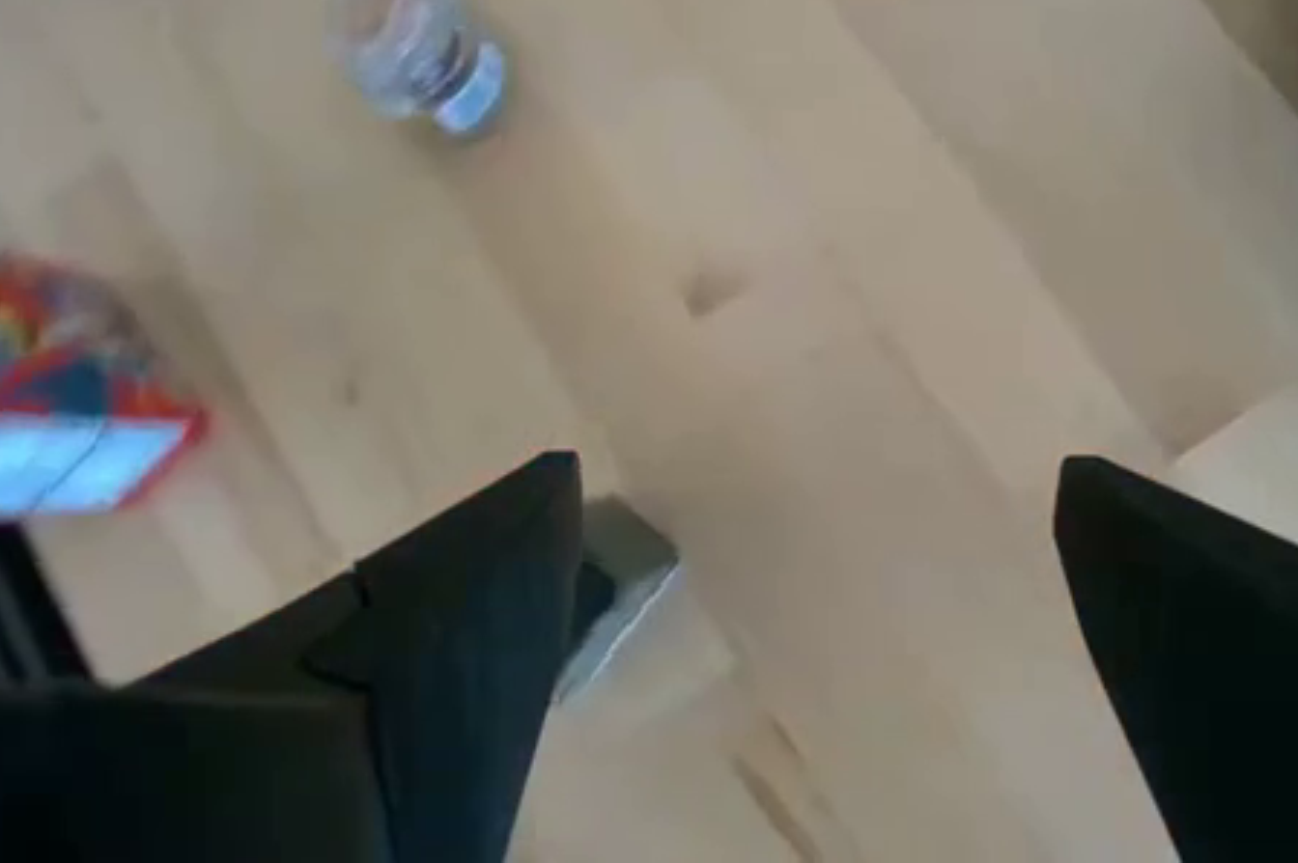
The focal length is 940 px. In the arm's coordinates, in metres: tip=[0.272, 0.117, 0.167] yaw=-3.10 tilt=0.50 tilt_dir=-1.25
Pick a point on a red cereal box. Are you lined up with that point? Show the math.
Red cereal box: at (7, 412)
Where the gripper would land: (861, 466)
Offset right in the image ≈ -0.218 m
Offset up in the image ≈ 0.013 m
Image right, in the arm's axes = (cos(yaw), sin(yaw)) = (cos(-3.10), sin(-3.10)) = (-0.999, -0.042)
Image up, in the arm's axes = (-sin(yaw), cos(yaw)) = (0.042, -0.999)
Move = offset right × image right + offset up × image up = -0.218 × (-0.999, -0.042) + 0.013 × (0.042, -0.999) = (0.218, -0.004) m
Target = tip + move = (0.272, 0.117) + (0.218, -0.004) = (0.490, 0.113) m
Distance to move = √(0.218² + (-0.004)²) = 0.218 m
Lined up (within 0.02 m)? 0.218 ≥ 0.02, so no
